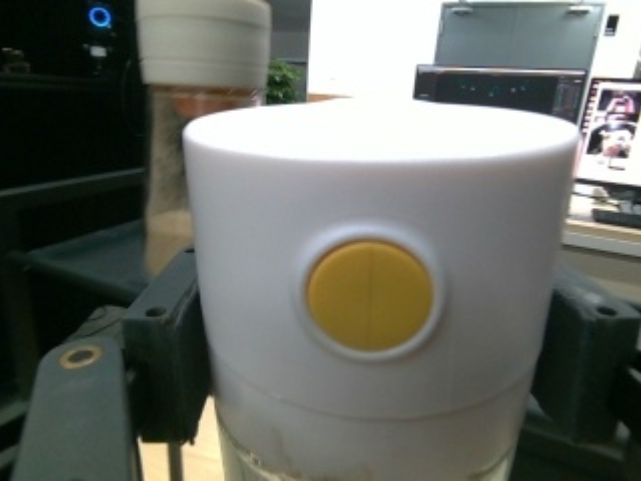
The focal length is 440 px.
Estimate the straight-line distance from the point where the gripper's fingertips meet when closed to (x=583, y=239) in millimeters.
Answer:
1457

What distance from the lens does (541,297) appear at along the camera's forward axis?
6.7 cm

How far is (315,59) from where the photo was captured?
383.7cm

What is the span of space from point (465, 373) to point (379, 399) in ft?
0.043

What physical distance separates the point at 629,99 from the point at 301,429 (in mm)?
1792

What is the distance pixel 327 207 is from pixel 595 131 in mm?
1783

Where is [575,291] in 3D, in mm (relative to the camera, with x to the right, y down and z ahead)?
(46, 9, 78)

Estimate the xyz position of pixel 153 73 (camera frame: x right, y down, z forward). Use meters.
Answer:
(-0.077, -0.077, 0.200)

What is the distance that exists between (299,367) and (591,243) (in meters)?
1.514

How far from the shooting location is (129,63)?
4.836 feet

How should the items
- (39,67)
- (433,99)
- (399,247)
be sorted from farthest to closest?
(433,99), (39,67), (399,247)

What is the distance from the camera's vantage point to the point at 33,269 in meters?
0.270

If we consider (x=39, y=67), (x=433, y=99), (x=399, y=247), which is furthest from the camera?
(x=433, y=99)

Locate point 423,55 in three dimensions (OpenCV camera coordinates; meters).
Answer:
(0.801, -1.440, 3.373)

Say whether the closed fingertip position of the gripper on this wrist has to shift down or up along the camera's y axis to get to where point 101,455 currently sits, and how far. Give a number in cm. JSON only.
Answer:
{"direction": "down", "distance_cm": 1.9}

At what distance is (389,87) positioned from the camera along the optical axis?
356.3 centimetres

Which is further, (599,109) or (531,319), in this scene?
(599,109)

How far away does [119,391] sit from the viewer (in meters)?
0.062

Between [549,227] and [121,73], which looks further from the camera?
[121,73]

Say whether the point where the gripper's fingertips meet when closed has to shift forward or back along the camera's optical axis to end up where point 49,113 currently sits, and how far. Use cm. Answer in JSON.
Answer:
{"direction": "forward", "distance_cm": 118.1}

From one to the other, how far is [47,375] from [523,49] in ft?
11.612

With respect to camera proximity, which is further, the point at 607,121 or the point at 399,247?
the point at 607,121

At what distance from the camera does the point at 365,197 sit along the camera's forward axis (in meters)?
0.053

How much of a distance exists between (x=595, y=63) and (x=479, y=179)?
3564 mm

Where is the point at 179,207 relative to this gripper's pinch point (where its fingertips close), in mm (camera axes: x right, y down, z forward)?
(-77, -22, 98)

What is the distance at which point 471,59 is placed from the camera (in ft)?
10.375

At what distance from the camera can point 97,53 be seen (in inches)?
55.27
